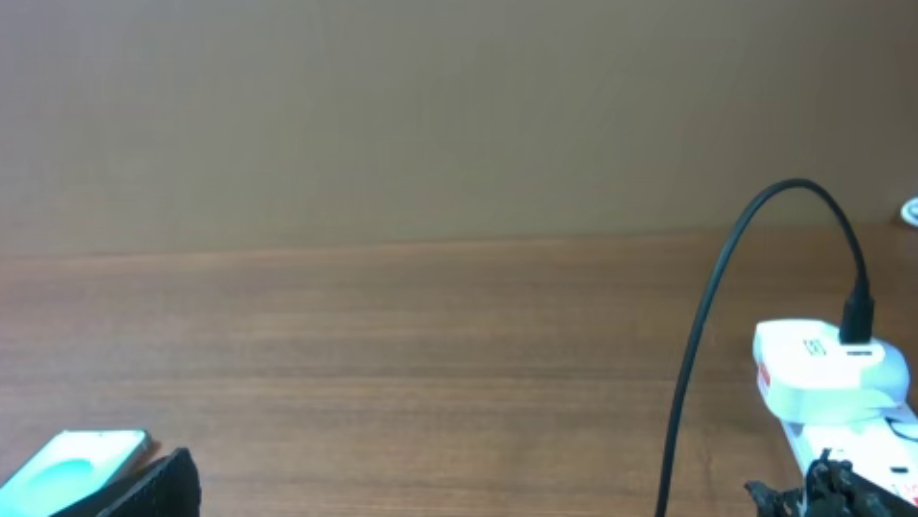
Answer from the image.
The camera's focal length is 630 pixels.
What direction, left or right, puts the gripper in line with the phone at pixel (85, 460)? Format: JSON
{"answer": "left"}

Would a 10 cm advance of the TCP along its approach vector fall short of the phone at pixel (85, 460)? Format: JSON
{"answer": true}

